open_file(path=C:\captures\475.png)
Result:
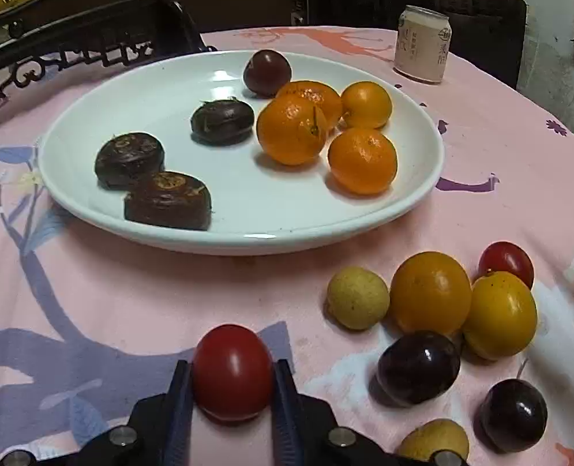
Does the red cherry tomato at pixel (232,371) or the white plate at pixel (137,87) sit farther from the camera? white plate
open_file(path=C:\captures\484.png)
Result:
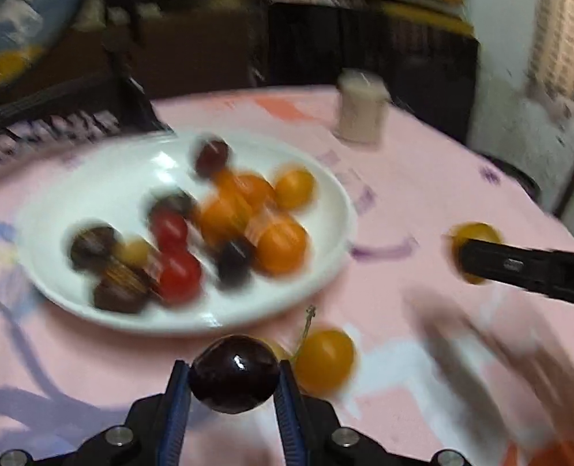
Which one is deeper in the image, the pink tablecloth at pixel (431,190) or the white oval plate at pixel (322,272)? pink tablecloth
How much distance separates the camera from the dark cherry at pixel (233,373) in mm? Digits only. 104
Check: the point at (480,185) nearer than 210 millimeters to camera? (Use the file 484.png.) No
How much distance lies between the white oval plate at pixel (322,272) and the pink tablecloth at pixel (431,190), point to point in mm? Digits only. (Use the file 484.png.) 235
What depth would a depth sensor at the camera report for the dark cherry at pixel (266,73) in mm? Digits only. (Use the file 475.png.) 269
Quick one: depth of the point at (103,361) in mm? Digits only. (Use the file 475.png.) 121
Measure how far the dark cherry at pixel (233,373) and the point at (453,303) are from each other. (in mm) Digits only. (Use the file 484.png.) 200
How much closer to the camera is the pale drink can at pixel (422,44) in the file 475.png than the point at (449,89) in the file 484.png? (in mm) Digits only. 1193
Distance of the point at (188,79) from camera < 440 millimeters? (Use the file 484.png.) No
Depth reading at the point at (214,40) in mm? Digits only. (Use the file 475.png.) 453
